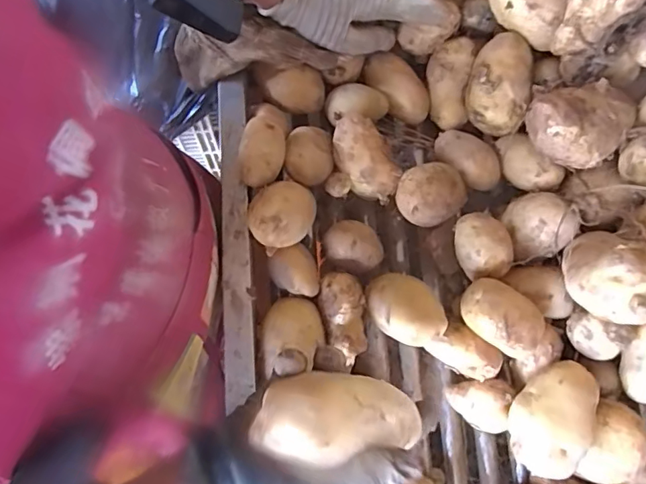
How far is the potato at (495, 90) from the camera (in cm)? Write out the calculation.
Opposite edges: (514, 32), (485, 134)
True size ≈ 10.1 cm
Apparent size = √((514 − 485)² + (134 − 32)²) = 106 px
Focal length ≈ 500 px
Depth = focal length × true size ÷ apparent size = 500 × 10.1 ÷ 106 = 47.6 cm
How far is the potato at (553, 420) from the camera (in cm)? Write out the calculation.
Opposite edges: (560, 360), (560, 480)
True size ≈ 9.9 cm
Apparent size = 480 − 360 = 120 px
Depth = focal length × true size ÷ apparent size = 500 × 9.9 ÷ 120 = 41.2 cm
